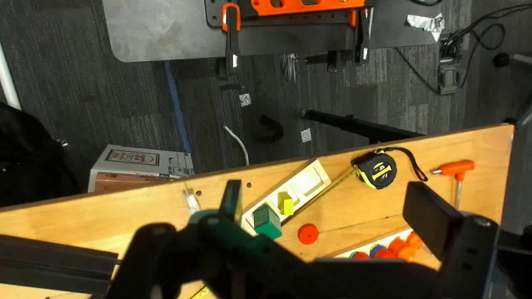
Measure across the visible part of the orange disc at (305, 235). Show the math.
True span ≈ 3.7 cm
Edges: (298, 239), (317, 229)
Span in the image = √((317 - 298)² + (239 - 229)²) = 21 px
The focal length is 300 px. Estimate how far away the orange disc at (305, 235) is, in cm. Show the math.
Depth = focal length · true span / span in the image = 300 · 3.7 / 21 = 52.9 cm
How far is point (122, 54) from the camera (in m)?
0.47
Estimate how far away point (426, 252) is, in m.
0.63
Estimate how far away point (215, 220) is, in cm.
11.5
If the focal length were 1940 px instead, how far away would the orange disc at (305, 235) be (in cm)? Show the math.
Depth = focal length · true span / span in the image = 1940 · 3.7 / 21 = 341.8 cm
